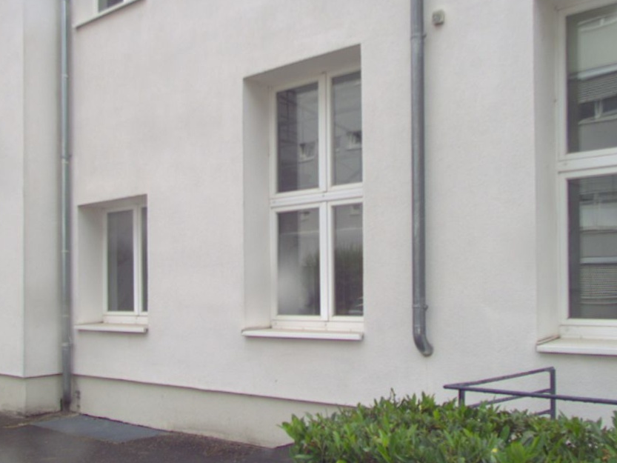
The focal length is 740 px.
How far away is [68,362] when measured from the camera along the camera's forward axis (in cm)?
865

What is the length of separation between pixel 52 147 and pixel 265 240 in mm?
3322

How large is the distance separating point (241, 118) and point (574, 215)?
10.2 ft

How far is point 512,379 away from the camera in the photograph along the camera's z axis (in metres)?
5.30

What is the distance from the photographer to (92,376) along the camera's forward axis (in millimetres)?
8409

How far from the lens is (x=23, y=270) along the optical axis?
8.39 metres

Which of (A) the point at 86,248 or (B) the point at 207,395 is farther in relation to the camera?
(A) the point at 86,248

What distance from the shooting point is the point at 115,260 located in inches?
362

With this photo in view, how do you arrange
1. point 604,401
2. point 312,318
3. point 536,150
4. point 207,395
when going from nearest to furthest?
point 604,401, point 536,150, point 207,395, point 312,318

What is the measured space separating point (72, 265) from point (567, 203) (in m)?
5.70

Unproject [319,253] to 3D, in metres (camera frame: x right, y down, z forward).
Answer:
(0.10, 0.24, 7.96)

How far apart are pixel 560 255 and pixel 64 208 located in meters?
5.74

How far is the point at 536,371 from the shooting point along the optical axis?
5210 mm

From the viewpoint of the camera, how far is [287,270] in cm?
746

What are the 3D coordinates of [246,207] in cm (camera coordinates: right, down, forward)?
(-60, -22, 705)

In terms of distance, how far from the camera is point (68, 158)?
8.84 meters

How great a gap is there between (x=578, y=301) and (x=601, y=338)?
0.29 m

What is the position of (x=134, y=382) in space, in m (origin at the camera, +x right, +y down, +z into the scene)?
(-1.91, 1.62, 7.90)

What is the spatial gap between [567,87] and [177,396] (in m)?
4.56

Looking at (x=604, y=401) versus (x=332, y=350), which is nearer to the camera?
(x=604, y=401)

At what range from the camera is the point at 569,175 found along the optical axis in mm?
5592

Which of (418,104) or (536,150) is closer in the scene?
(536,150)

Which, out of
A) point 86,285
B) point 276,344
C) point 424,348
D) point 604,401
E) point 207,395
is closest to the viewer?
point 604,401
